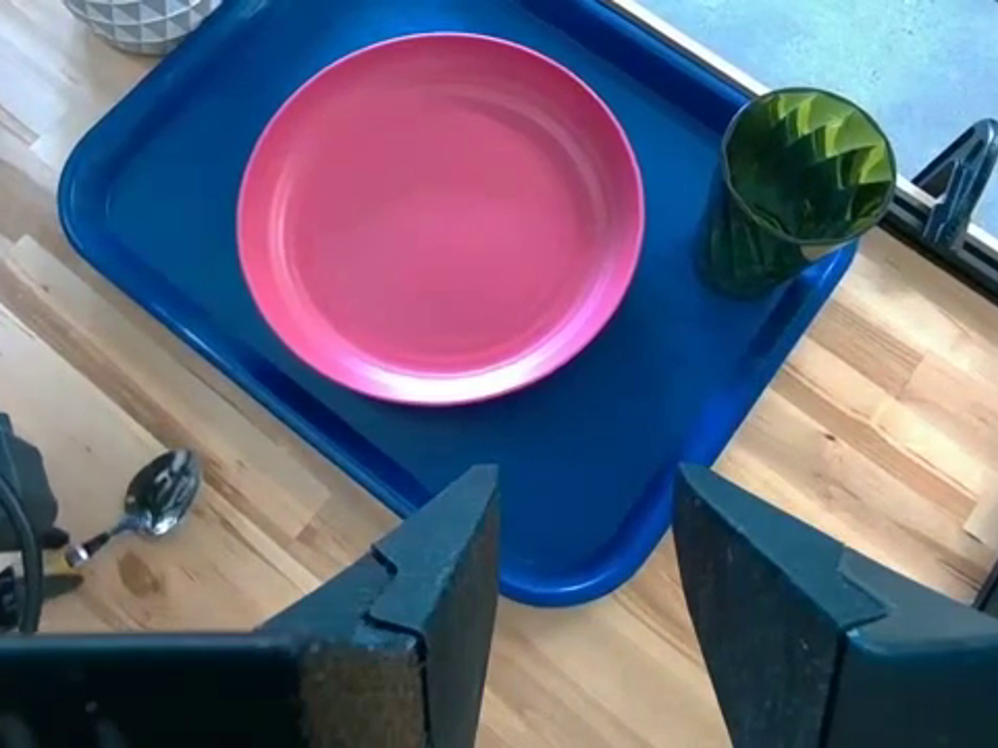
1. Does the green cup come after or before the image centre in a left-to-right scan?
After.
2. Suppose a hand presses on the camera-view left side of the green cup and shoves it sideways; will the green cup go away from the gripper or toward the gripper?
Away from the gripper.
